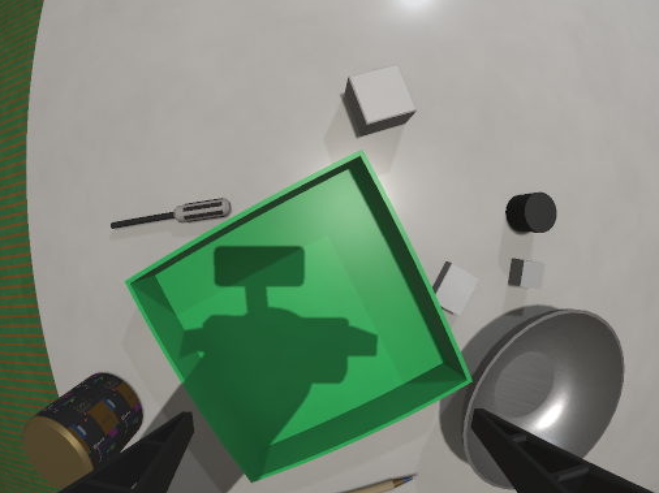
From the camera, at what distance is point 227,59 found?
0.300 m

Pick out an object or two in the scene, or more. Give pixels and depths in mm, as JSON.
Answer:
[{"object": "cube", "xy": [526, 273], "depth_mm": 295}, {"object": "can", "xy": [82, 428], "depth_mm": 219}, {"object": "block", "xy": [453, 288], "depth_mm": 301}, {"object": "screwdriver", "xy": [185, 213], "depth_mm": 291}, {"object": "cylinder", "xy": [532, 212], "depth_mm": 281}, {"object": "bowl", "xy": [547, 385], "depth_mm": 323}]

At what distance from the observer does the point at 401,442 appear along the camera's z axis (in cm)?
32.4

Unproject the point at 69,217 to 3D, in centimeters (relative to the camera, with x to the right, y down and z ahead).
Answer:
(-25.0, -3.1, 30.1)

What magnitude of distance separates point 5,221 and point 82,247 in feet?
4.519

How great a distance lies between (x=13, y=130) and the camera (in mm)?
1117

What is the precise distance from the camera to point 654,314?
0.329 meters

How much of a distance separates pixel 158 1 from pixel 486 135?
0.343 metres

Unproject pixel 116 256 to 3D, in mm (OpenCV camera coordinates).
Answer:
(-194, 8, 305)

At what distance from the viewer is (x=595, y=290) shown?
32.3cm

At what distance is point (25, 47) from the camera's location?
109.6 centimetres

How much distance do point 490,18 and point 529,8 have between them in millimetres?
58

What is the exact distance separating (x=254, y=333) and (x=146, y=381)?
0.403 ft

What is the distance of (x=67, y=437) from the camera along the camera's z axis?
7.97 inches

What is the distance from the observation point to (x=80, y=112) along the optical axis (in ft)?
0.971
